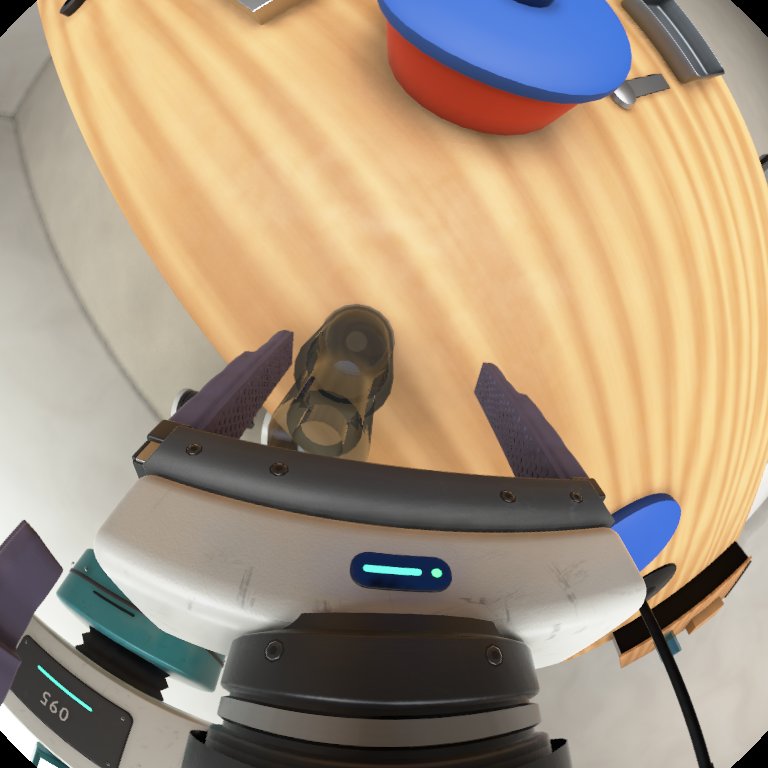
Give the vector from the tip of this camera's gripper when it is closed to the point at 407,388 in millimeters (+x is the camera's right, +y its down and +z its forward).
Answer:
(20, 19, 87)

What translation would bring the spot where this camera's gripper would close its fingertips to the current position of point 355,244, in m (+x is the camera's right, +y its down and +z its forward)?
(-0.026, -0.103, 0.037)

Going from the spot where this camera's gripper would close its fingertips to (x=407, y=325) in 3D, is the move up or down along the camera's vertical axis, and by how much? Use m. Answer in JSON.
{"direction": "up", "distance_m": 0.037}

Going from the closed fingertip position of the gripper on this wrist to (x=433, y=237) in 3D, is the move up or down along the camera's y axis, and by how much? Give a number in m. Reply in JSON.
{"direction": "up", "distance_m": 0.109}

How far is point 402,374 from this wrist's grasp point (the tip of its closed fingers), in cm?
8.3

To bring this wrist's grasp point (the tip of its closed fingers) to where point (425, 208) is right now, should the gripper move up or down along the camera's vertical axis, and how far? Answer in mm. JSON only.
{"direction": "up", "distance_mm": 132}

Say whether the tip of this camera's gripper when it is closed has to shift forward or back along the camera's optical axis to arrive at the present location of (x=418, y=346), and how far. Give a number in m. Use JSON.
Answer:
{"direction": "forward", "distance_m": 0.071}

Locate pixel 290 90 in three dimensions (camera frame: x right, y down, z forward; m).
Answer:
(-0.084, -0.265, 0.184)

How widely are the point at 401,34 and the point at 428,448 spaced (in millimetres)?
358

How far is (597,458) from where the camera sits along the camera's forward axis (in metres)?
0.33

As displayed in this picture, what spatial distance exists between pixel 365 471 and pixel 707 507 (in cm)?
85.6

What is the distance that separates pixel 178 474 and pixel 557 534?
0.302 feet

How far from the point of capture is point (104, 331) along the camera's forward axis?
3.378 feet

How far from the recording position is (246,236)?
0.24m

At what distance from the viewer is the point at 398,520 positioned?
0.206ft

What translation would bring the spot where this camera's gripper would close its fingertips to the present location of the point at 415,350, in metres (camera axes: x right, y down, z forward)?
(0.026, -0.016, 0.072)

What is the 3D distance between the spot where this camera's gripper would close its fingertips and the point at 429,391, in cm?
9.9

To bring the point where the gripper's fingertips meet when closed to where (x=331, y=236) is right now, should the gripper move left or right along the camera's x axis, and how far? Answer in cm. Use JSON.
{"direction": "left", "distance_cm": 4.7}

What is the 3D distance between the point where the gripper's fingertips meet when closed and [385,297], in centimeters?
8.1

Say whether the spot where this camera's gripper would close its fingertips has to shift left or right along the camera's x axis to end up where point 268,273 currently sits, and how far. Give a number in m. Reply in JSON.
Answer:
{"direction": "left", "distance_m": 0.105}
